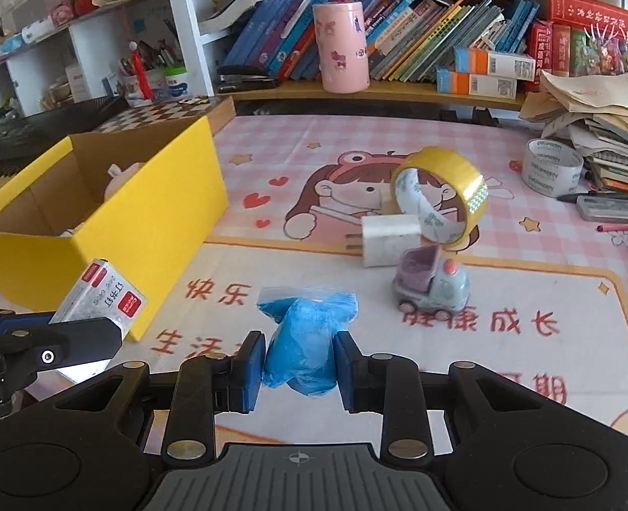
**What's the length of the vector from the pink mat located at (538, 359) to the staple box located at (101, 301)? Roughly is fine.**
Approx. 286 mm.

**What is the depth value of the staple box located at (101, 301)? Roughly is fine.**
Approx. 149 mm.

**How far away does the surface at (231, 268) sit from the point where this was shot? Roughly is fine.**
Approx. 357 mm.

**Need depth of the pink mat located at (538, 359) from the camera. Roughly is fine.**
Approx. 242 mm.

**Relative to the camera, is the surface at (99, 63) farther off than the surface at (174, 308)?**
Yes.

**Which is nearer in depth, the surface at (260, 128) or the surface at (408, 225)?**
The surface at (408, 225).

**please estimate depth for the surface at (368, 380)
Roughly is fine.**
Approx. 97 mm.

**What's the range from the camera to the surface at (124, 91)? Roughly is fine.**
Approx. 893 mm.

